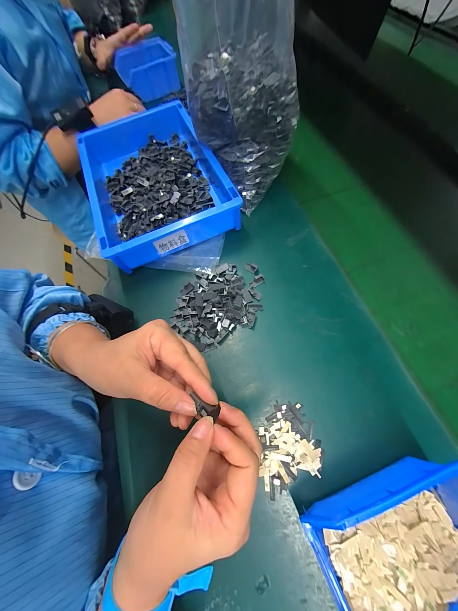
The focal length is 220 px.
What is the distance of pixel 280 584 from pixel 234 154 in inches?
20.34

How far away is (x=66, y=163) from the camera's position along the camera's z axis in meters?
0.530

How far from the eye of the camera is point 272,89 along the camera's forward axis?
0.916ft

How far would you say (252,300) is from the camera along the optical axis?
31.8 centimetres

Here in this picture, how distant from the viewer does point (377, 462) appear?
23.3 cm

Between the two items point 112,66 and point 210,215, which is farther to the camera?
point 112,66

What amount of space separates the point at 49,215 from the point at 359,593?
96.3 cm

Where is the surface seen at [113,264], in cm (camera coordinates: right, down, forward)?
(-18.7, -6.6, 35.6)

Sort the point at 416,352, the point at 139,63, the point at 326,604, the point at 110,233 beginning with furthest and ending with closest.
the point at 139,63 → the point at 110,233 → the point at 416,352 → the point at 326,604

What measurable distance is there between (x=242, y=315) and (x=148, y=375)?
159mm

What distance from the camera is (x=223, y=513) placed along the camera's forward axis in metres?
0.137

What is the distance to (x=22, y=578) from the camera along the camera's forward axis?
15.7cm

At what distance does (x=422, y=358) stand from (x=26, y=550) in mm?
426

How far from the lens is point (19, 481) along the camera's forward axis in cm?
16.9

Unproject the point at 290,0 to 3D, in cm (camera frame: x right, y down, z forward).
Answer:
(6.8, -33.7, 24.3)

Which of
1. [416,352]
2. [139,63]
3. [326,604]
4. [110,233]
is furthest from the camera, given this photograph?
[139,63]

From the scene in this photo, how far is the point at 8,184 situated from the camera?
455 millimetres

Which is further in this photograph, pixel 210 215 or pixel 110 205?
pixel 110 205

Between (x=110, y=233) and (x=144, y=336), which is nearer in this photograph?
(x=144, y=336)

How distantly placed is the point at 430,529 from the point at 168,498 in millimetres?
252

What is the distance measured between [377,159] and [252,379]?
2.553 ft

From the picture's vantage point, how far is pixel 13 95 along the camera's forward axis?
0.406 m

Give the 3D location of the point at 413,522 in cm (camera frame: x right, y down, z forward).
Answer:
(17.2, 20.3, 20.5)
